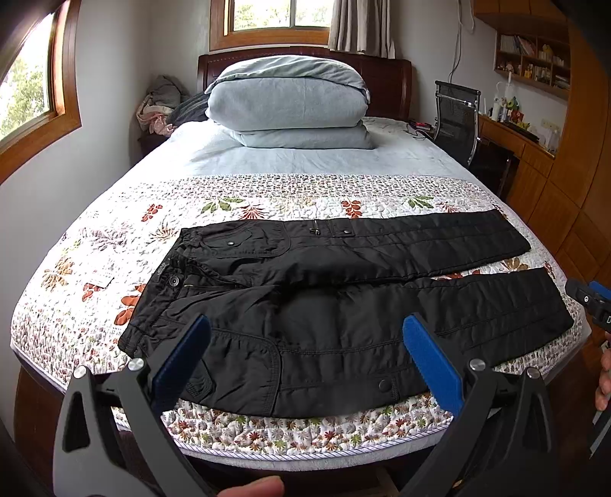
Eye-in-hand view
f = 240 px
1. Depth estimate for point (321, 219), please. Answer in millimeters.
552
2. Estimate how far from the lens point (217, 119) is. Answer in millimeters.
857
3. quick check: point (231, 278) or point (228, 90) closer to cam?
point (231, 278)
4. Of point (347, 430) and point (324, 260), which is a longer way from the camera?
point (324, 260)
